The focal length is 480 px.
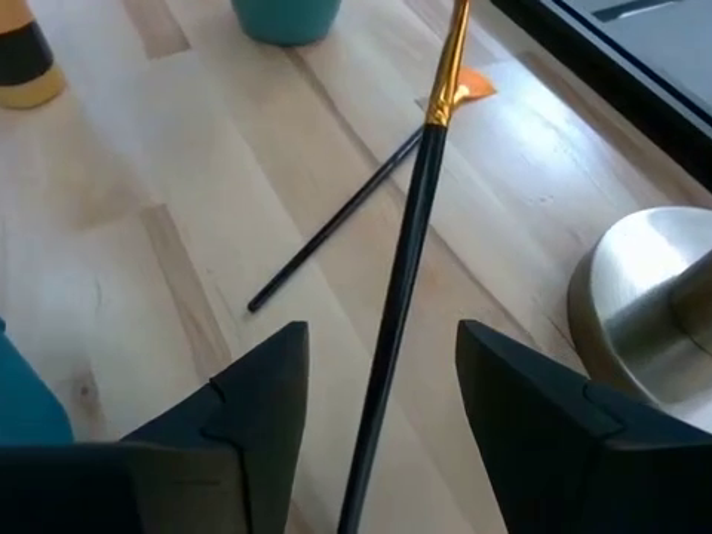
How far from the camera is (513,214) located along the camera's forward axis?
0.213m

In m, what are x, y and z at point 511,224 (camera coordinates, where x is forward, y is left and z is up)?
(0.209, -0.067, 0.018)

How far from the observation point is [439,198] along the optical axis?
21.5 centimetres

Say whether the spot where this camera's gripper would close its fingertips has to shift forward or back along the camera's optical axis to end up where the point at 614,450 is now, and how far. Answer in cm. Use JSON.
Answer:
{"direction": "back", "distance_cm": 5.3}

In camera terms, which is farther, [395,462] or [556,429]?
[395,462]

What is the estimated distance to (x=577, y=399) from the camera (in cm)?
6.9

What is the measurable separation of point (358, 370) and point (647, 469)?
0.123m

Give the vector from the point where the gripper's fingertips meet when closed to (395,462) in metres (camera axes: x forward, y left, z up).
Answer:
(0.045, -0.004, -0.044)

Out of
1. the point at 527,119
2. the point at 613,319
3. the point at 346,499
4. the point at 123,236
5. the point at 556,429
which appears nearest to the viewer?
the point at 556,429

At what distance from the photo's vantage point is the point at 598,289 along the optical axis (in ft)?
0.573

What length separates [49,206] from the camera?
196mm

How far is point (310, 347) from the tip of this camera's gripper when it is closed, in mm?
68

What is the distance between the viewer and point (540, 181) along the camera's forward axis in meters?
0.224

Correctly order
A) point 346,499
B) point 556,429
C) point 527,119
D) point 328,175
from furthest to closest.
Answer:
point 527,119 > point 328,175 > point 346,499 > point 556,429

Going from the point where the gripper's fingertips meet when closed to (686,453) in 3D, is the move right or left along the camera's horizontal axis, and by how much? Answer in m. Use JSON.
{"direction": "right", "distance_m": 0.023}

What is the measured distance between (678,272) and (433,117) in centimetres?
11.1

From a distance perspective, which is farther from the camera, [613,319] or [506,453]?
[613,319]

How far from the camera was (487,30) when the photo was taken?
287 millimetres

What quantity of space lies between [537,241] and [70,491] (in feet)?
0.653

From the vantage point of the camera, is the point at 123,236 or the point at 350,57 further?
the point at 350,57

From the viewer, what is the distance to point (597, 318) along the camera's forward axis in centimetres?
17.1

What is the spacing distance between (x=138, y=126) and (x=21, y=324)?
0.341 ft

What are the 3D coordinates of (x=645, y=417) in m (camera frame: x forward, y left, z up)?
(0.064, -0.039, -0.020)

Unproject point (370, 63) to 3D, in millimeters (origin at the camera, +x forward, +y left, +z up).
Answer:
(263, -8, 112)

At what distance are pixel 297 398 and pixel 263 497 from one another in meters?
0.023

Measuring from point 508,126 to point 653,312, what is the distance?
0.117m

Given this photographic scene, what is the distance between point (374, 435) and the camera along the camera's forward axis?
0.498 ft
